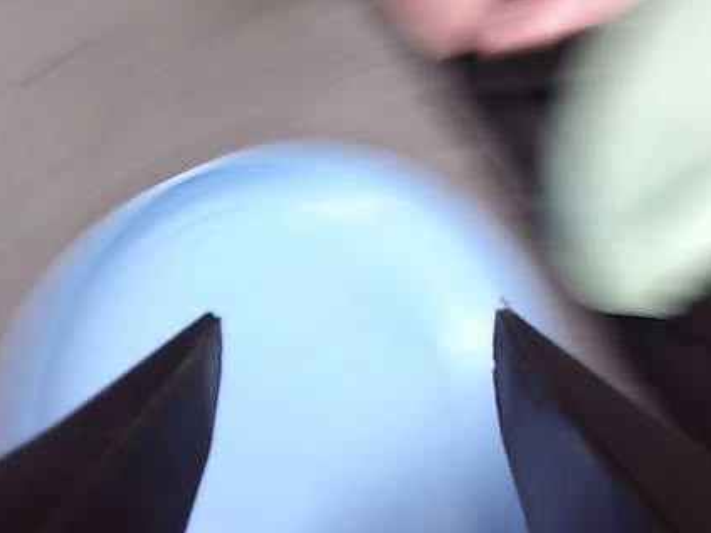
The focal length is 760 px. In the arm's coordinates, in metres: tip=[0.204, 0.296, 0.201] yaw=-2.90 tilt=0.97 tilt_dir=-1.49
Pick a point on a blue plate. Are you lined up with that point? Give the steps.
Blue plate: pixel (343, 310)
Where the gripper would land if lowered straight down: (237, 502)
Gap right in the picture ~ 0.034 m
Gap up in the picture ~ 0.070 m
Picture right, in the arm's axes = (cos(yaw), sin(yaw)) = (cos(-2.90), sin(-2.90)) = (-0.971, -0.239)
Picture up, in the arm's axes = (-sin(yaw), cos(yaw)) = (0.239, -0.971)
Move = gap right * picture right + gap up * picture up = 0.034 * (-0.971, -0.239) + 0.070 * (0.239, -0.971) = (-0.016, -0.076) m
Target = tip + move = (0.204, 0.296) + (-0.016, -0.076) = (0.188, 0.220) m
Length of the move = sqrt((-0.016)**2 + (-0.076)**2) = 0.078 m
Lined up (within 0.02 m)? 0.078 >= 0.02, so no
